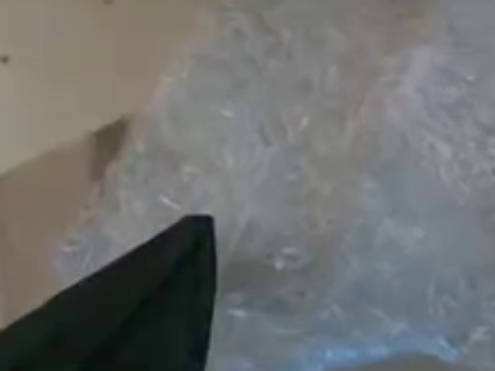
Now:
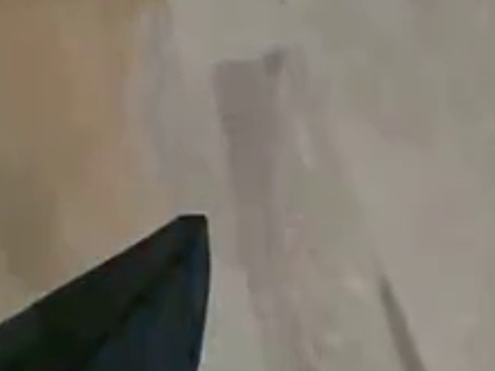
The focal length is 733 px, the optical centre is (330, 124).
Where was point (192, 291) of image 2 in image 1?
on the gripper
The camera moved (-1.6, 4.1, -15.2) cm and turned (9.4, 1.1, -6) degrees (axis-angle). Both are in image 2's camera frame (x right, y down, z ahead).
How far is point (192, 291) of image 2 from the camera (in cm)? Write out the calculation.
Same point in image 1: it moves with the camera, so can't triangulate
Depth ≈ 9.2 cm
